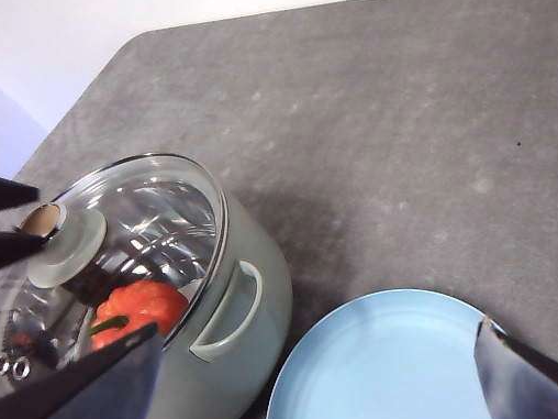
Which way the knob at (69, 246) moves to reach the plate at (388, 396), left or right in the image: right.
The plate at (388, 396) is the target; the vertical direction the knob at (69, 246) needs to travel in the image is down.
